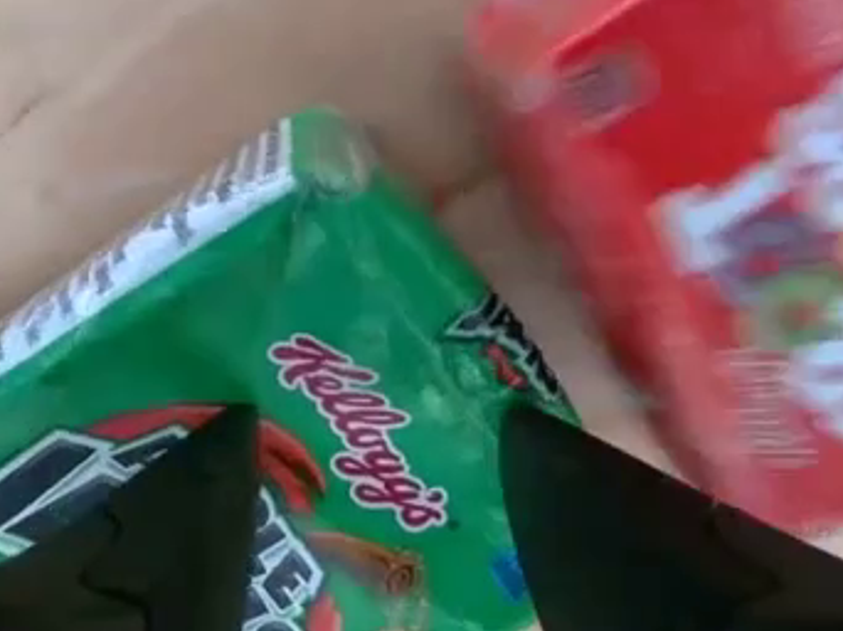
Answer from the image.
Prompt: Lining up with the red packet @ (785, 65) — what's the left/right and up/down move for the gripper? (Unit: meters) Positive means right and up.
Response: (+0.031, +0.052)

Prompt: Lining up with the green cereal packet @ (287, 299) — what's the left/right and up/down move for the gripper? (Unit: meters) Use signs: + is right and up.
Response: (-0.013, +0.024)

